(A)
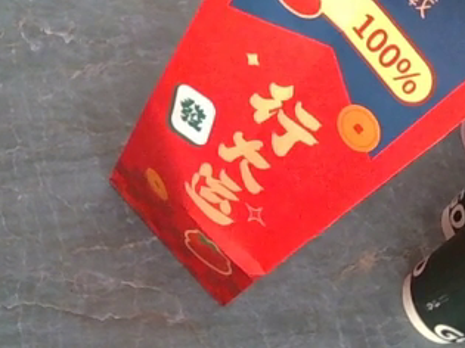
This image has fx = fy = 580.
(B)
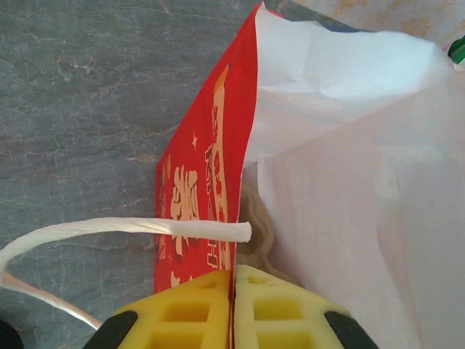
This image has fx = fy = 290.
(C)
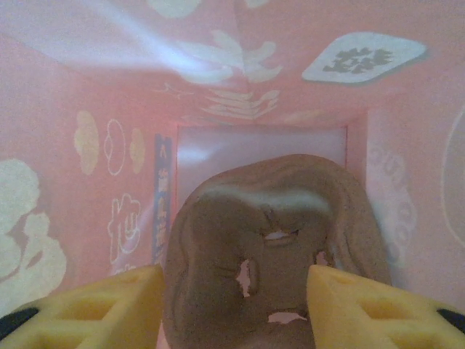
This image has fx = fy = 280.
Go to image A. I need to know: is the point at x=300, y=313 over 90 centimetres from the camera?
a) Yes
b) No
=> b
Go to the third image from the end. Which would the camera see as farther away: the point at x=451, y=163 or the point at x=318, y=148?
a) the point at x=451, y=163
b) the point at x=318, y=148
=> a
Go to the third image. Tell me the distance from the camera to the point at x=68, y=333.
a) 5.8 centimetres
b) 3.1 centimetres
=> a
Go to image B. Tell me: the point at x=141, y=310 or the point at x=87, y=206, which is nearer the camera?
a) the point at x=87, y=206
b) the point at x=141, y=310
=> b
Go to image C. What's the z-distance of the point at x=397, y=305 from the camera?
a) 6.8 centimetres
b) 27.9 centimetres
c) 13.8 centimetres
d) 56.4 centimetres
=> a
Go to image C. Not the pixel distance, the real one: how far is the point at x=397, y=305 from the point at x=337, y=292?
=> 1.4 centimetres
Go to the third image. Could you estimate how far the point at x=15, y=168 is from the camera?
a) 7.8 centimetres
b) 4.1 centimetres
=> a
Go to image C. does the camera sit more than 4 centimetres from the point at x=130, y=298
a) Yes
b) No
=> a
